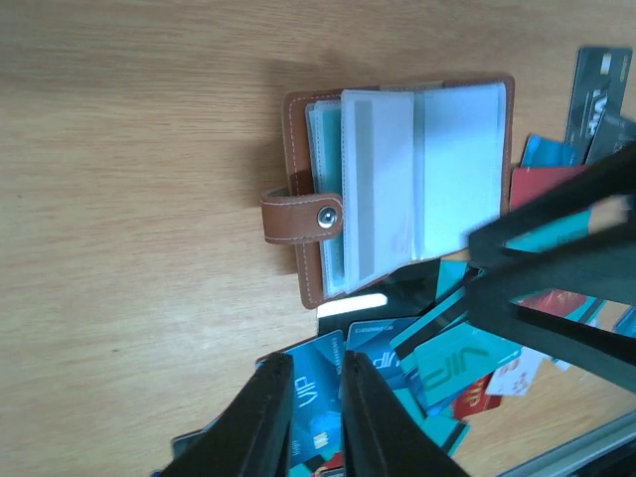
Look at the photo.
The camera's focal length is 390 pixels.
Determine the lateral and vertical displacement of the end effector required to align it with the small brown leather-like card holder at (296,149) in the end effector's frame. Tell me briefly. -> 1.0 cm left and 3.2 cm up.
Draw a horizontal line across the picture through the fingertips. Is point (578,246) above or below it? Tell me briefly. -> Point (578,246) appears above the fingertips in the picture.
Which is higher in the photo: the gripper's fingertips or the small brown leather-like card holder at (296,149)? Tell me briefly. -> In the photo, the small brown leather-like card holder at (296,149) appears higher than the gripper's fingertips.
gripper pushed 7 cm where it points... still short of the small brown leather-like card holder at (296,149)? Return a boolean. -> True
